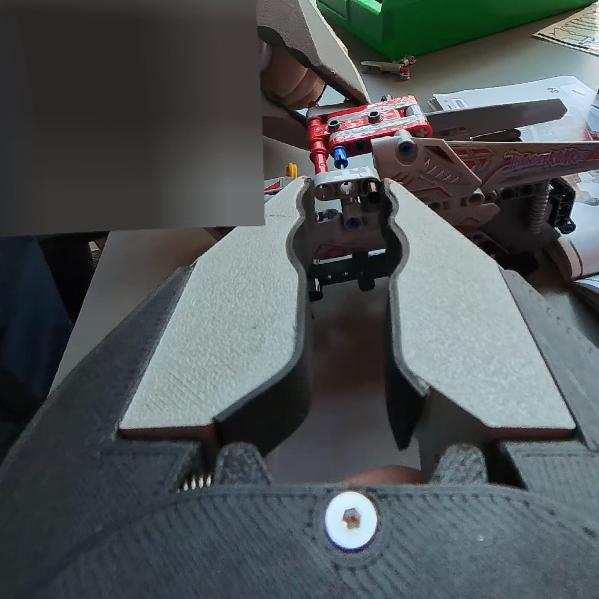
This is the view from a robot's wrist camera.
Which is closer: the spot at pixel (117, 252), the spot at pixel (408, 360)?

The spot at pixel (408, 360)

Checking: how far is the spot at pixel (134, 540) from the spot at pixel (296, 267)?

About 57 mm

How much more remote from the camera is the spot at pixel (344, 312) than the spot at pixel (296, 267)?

About 119 mm

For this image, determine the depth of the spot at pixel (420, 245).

About 99 mm

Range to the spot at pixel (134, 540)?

About 56 mm

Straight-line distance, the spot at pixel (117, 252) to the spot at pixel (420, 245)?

About 219 mm

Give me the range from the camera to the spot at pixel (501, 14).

About 359 mm

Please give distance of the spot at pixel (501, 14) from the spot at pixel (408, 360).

About 444 mm

